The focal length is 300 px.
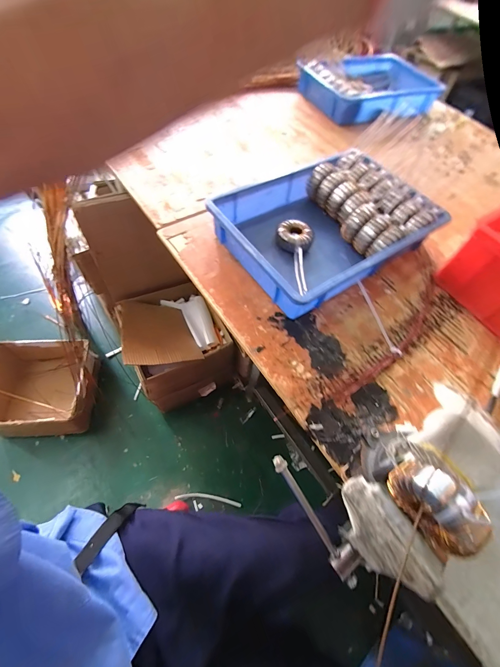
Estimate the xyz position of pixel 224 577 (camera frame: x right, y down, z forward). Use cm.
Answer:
(-3.7, 36.1, 43.7)

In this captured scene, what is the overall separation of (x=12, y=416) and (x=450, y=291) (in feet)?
4.420

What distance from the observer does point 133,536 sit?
46.2 cm

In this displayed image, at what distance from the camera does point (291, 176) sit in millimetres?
641

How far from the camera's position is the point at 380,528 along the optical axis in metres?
0.282

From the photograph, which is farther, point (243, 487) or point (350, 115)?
point (243, 487)

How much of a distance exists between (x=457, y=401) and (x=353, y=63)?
46.58 inches

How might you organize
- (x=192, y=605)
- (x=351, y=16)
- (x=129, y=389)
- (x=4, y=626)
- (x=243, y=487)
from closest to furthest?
(x=351, y=16), (x=4, y=626), (x=192, y=605), (x=243, y=487), (x=129, y=389)

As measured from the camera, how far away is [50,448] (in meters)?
1.061

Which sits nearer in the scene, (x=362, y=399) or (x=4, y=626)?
(x=4, y=626)

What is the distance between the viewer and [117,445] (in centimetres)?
109.3

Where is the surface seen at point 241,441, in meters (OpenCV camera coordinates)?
(-0.033, 0.422, 1.152)

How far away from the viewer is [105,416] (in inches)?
44.60

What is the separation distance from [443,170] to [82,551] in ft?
3.783

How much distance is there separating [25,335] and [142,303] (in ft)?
2.064

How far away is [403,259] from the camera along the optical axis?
0.641 meters

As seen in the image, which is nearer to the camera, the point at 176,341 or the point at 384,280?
the point at 384,280

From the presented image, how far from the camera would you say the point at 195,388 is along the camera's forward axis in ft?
3.640

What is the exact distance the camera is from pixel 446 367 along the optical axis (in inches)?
20.37

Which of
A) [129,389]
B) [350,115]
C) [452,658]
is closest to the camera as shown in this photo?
[452,658]

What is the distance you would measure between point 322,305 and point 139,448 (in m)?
0.906

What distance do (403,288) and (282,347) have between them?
0.969ft

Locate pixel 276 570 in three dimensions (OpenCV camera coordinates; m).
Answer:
(0.041, 0.368, 0.458)
